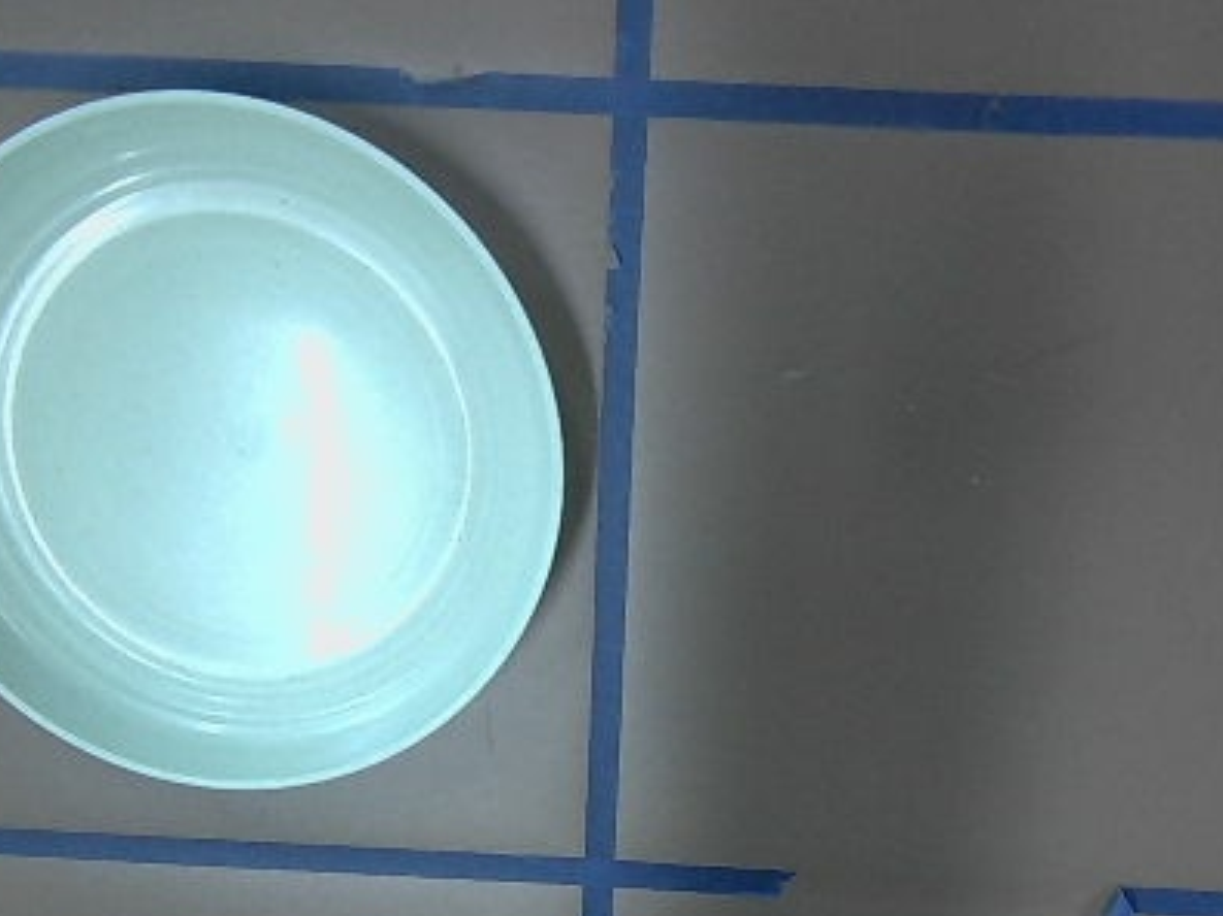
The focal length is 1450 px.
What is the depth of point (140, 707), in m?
0.44
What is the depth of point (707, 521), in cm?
43.3
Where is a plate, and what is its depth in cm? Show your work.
Position in the image: (218, 456)
Edge pixels: (215, 94), (215, 784)
Size in pixels = 784 - 94 = 690 px
Physical size: about 19.7 cm
Depth = focal length * physical size / size in pixels = 1450 * 19.7 / 690 = 41.4 cm
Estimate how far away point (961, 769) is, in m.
0.45
